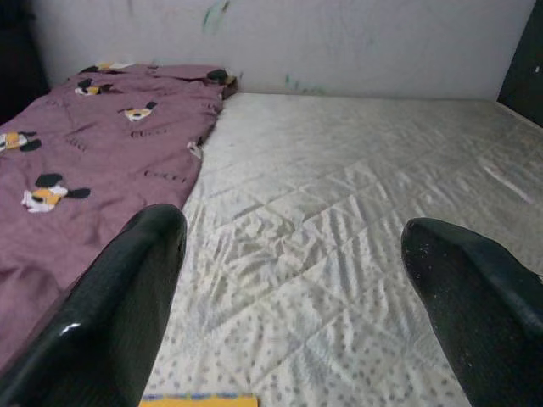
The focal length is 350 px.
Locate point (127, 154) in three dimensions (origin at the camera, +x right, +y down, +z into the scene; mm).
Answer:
(-358, -118, 845)

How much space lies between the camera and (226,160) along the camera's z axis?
879 millimetres

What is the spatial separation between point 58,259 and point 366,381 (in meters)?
0.479

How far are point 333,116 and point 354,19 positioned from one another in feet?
1.236

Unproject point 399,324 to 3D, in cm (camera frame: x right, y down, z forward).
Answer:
(17.8, 17.3, 49.0)

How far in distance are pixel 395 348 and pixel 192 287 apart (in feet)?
1.002

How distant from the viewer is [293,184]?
0.795 metres

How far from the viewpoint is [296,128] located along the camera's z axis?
106.5 cm

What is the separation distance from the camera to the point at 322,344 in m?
0.460

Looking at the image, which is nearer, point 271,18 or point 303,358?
point 303,358

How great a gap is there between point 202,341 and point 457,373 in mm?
435

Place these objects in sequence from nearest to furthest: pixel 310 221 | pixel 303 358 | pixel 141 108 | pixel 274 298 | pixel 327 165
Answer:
pixel 303 358
pixel 274 298
pixel 310 221
pixel 327 165
pixel 141 108

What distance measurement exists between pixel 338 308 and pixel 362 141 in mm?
619

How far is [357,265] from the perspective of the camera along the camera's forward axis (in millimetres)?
586

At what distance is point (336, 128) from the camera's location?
1.076 metres

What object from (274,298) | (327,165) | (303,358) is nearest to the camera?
(303,358)

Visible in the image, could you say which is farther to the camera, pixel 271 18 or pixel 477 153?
pixel 271 18

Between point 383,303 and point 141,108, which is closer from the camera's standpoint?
point 383,303

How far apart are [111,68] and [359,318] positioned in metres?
1.251

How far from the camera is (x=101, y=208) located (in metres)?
0.663

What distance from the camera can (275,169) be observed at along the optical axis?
853 millimetres

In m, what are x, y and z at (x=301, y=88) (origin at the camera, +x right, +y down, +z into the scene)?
(0.109, -0.449, 1.354)

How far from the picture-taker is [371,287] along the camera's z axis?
544 mm
